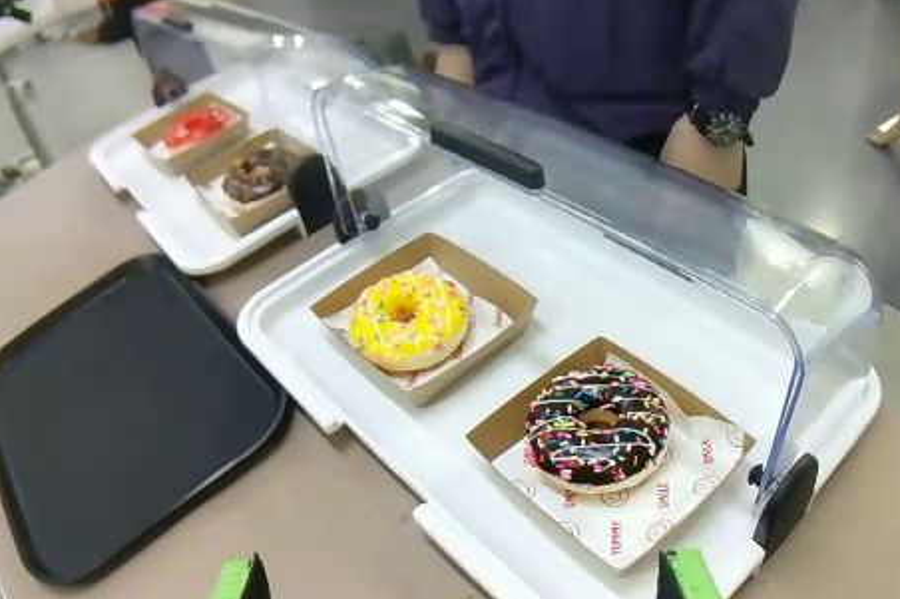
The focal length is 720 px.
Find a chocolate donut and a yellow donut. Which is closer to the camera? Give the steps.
Chocolate donut: at (598, 422), depth ≈ 47.8 cm
Yellow donut: at (409, 327), depth ≈ 54.1 cm
Comparison: 47.8 < 54.1
Closer: chocolate donut
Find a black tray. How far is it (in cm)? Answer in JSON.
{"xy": [124, 406], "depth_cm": 56.9}
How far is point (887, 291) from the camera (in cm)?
180.5
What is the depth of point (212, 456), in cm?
52.3
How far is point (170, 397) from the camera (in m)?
0.571
